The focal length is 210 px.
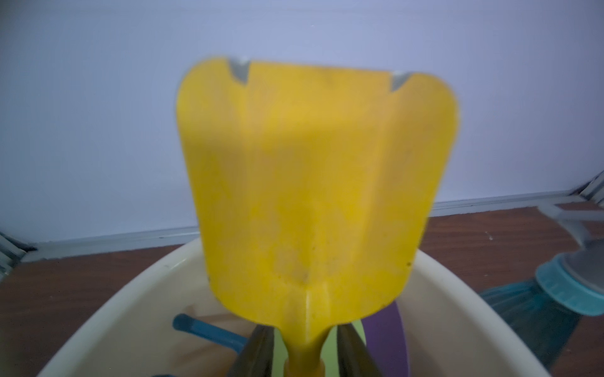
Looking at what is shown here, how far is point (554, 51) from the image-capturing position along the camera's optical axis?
283 mm

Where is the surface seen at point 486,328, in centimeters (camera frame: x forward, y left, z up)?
(9.8, -8.6, -5.4)

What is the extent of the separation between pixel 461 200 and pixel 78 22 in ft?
2.017

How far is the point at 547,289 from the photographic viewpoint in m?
0.136

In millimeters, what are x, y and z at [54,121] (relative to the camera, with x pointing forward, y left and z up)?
(261, 305, 96)

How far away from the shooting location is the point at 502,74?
0.294m

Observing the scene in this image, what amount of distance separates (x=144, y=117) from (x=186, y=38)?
0.357ft

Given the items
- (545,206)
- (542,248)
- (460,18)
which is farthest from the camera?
(545,206)

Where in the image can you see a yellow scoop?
(314,182)

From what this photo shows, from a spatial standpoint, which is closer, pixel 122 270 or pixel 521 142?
pixel 122 270

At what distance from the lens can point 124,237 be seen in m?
0.377

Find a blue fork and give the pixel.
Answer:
(202, 329)

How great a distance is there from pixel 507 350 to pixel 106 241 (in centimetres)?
51.8

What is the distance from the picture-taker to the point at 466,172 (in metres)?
0.394

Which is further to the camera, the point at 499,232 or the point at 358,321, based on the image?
the point at 499,232

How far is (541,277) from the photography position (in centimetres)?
13.8

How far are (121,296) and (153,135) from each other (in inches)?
9.57

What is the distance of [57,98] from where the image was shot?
247mm

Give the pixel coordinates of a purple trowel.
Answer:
(387, 339)

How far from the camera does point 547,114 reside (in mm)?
338
